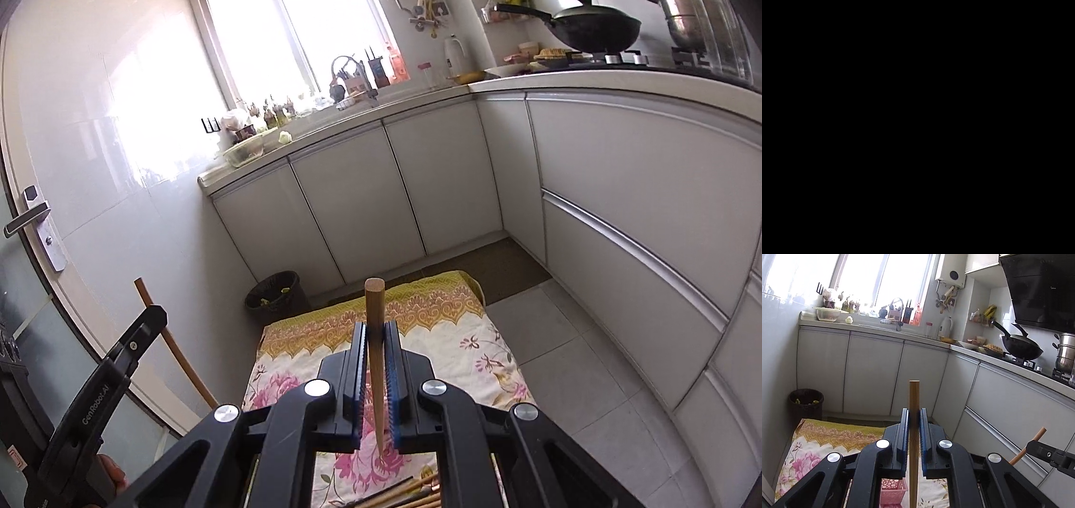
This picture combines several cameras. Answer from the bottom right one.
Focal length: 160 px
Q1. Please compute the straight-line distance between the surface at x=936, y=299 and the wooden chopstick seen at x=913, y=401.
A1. 1.81 m

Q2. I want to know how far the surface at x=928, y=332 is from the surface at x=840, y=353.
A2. 1.04 m

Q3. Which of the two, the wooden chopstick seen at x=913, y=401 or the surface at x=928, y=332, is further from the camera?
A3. the surface at x=928, y=332

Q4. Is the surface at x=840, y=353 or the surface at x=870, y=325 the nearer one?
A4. the surface at x=840, y=353

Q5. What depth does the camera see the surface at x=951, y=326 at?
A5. 1.69 m

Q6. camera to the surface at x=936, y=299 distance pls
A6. 1.64 m

